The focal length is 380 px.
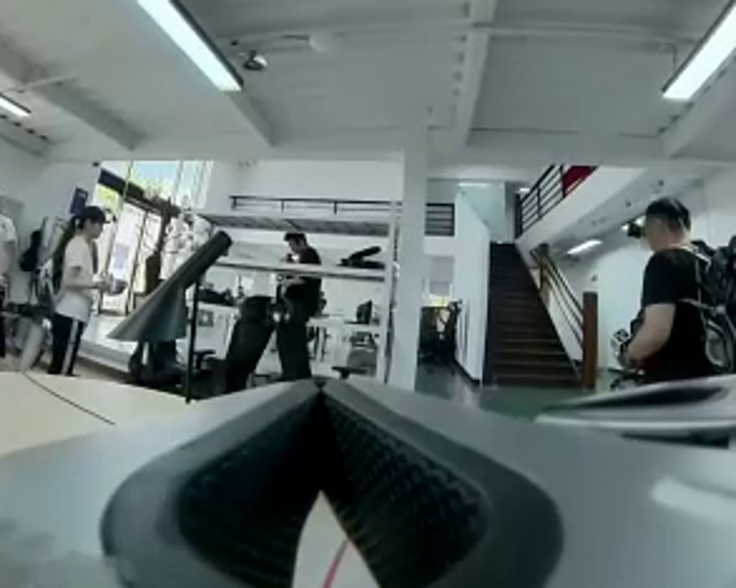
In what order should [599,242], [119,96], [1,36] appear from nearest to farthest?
[1,36] → [119,96] → [599,242]

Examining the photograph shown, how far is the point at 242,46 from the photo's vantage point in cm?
190.9

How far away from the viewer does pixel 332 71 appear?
2.213 meters

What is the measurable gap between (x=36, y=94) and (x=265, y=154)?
2.121 m

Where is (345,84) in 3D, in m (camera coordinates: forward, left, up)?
(2.364, 0.125, 1.452)

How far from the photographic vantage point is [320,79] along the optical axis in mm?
2304

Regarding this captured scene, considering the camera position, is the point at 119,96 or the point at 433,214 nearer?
the point at 119,96

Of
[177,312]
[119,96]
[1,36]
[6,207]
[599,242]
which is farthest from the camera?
[599,242]

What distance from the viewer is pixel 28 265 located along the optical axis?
3.496 m

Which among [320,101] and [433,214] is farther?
[433,214]

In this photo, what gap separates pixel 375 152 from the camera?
3.044 meters

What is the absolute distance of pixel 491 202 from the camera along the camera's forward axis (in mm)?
4810

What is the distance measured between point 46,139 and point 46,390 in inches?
162.26

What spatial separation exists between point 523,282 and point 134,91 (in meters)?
4.757

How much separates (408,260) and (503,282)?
228.8 centimetres

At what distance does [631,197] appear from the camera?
393.7 centimetres

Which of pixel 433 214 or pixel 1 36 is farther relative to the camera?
pixel 433 214

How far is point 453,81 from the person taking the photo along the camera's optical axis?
230.0 cm

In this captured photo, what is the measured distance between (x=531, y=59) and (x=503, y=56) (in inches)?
7.26

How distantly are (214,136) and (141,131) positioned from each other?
2.768 ft

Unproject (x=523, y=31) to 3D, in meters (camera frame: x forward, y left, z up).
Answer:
(1.508, -0.810, 1.207)

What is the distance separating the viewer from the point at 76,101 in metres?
2.420

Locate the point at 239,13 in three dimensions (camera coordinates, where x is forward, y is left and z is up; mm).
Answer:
(1620, 682, 1529)
